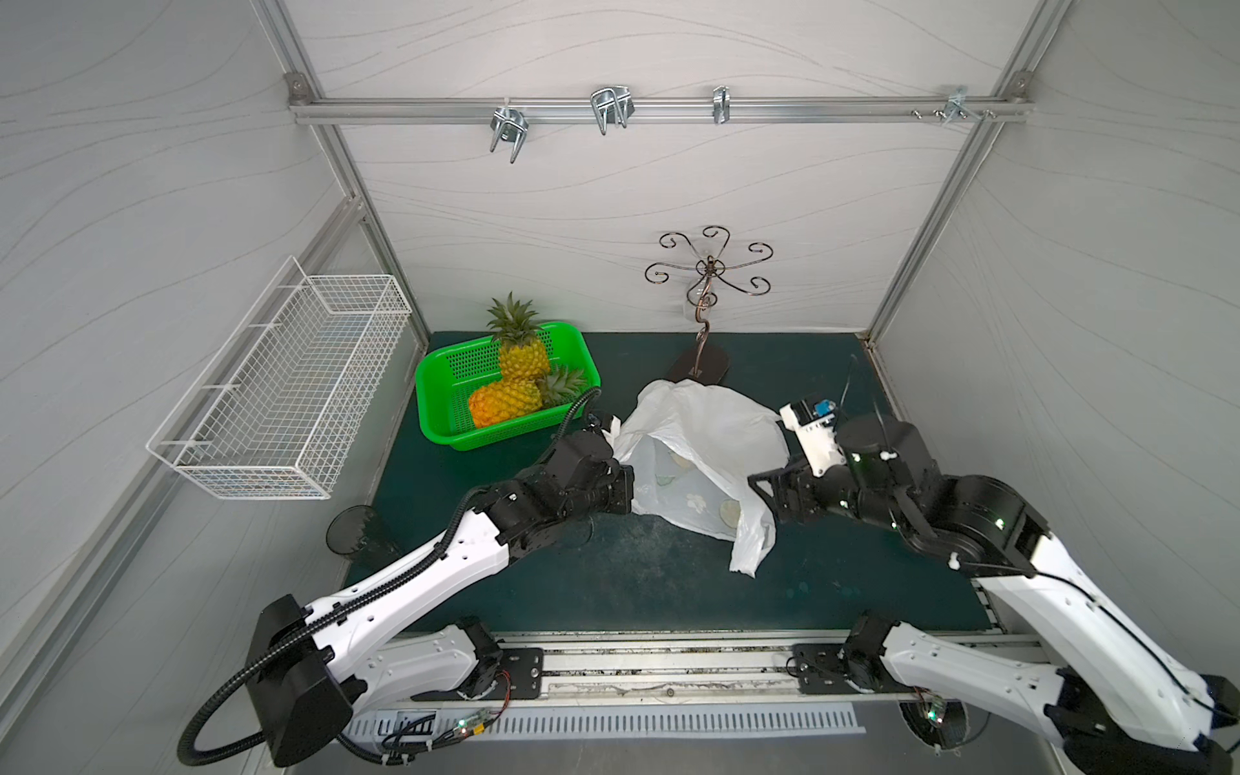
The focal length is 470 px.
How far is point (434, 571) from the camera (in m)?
0.47
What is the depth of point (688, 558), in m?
0.87
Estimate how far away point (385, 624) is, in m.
0.43
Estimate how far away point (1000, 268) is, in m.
0.86
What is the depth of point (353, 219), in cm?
90.7
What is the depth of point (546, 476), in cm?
57.5
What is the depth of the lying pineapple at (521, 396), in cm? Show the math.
Edges: (468, 409), (574, 383)
Physical size: about 22.3 cm
Size in pixels = sqrt((574 - 468)^2 + (409 - 383)^2) = 109 px
Distance = focal length * physical size / size in pixels = 470 * 22.3 / 109 = 96.2 cm
